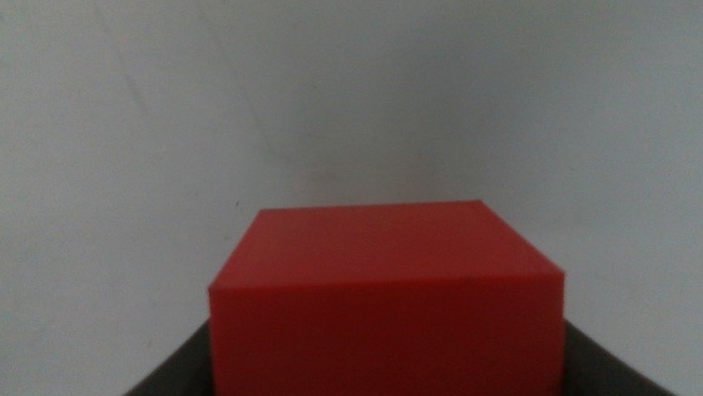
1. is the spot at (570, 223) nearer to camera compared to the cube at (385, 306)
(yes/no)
no
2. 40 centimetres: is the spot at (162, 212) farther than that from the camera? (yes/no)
no
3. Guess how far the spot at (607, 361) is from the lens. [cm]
Somewhere near 8.6 centimetres.
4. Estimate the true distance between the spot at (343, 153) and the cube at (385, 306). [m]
roughly 0.084 metres
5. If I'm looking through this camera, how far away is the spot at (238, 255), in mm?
Depth: 108 millimetres.
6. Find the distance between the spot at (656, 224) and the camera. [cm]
Somewhere near 17.7 centimetres.
